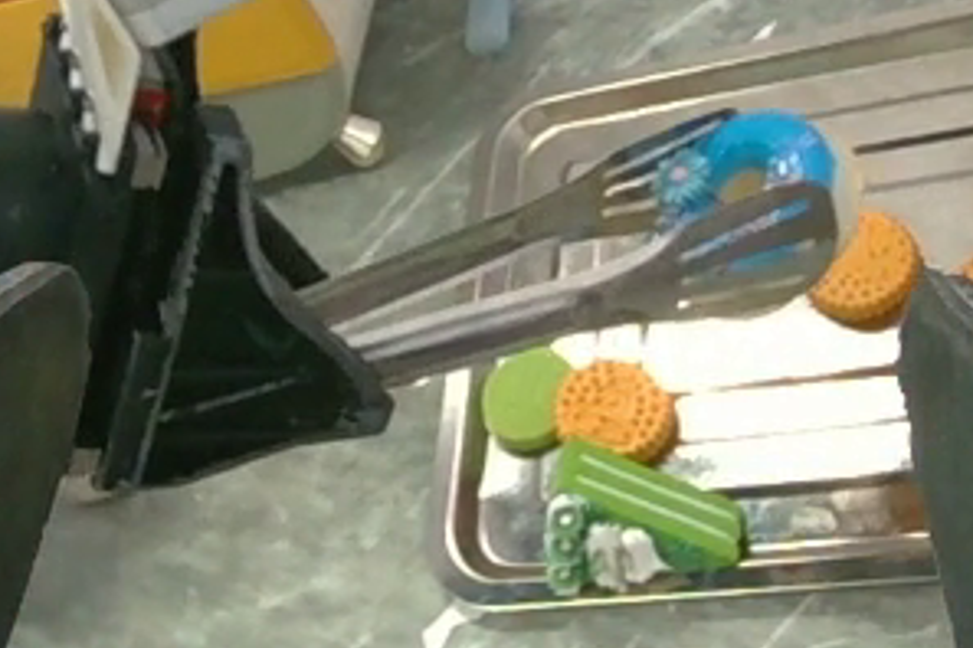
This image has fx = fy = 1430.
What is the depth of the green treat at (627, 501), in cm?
52.8
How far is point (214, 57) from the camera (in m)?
0.644
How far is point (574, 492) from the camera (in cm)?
51.9
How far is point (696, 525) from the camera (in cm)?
52.2
